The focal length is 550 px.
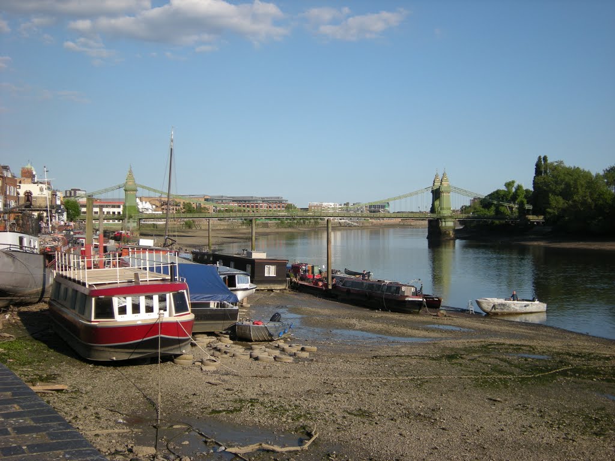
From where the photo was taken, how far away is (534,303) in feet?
119

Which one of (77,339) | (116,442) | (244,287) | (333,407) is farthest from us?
(244,287)

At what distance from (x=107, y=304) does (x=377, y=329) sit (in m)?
15.3

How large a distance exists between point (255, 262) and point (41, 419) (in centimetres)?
3323

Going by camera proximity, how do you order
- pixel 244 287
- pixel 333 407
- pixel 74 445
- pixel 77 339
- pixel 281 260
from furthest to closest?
pixel 281 260 → pixel 244 287 → pixel 77 339 → pixel 333 407 → pixel 74 445

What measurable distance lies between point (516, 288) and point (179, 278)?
38.4 metres

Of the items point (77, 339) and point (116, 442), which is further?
point (77, 339)

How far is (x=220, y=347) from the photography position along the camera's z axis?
1938 cm

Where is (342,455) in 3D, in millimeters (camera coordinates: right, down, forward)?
(690, 4428, 10750)

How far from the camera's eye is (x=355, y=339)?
2458cm

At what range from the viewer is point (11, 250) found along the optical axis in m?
25.0

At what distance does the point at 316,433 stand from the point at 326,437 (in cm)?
26

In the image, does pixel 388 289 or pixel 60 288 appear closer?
pixel 60 288

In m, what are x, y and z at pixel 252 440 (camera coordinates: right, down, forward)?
(-1.13, 4.33, 11.27)

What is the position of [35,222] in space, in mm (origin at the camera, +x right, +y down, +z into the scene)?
(-20366, -606, 40938)

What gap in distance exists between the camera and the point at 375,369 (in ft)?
57.9

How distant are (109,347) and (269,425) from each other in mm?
6153

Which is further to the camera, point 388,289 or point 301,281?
point 301,281

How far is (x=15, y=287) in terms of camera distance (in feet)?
81.2

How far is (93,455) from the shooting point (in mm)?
6273

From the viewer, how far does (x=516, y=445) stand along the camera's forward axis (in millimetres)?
11930

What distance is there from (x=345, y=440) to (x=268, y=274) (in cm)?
3029

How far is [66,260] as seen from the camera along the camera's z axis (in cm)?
2180
